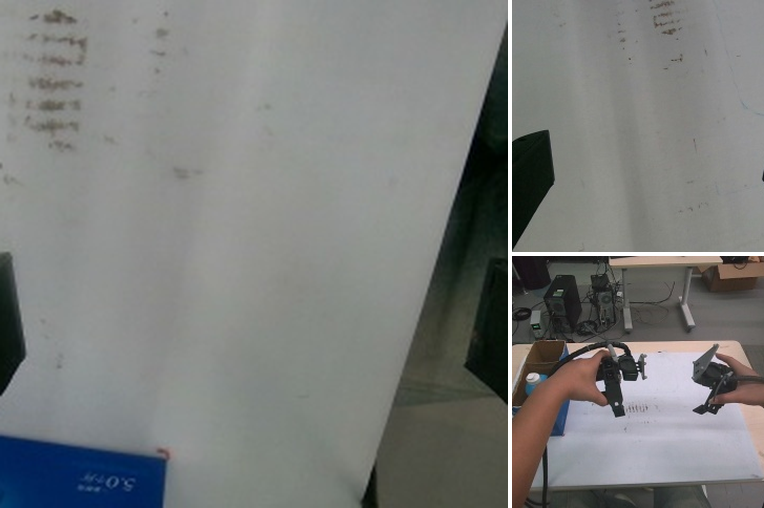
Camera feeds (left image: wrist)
What's the camera depth reading for the sheet at (227, 210)?
26.9 cm

From this vantage point, how far off is the spot at (189, 308)?
28.1 cm

Check whether the distance from the camera to the spot at (216, 174) is below 40 cm. Yes or no?
yes

how far away is the spot at (327, 45) from the camera in this shot
25.4 cm

What's the distance from my viewpoint to the spot at (24, 73)?
23.5 cm

For the log: distance between the sheet at (227, 210) and the spot at (189, 308)?
6.5 cm

How far is the spot at (265, 66) from where the picture was taken?
25.2 cm

